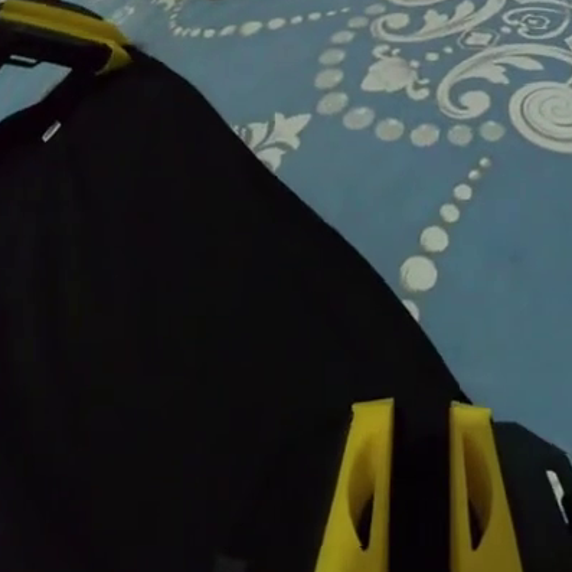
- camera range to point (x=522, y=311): 20 cm
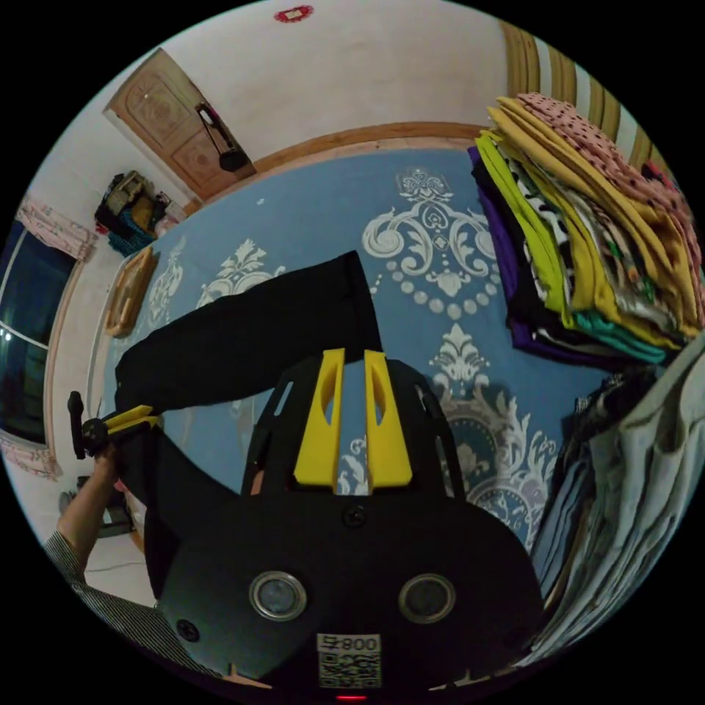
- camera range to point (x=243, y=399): 33 cm
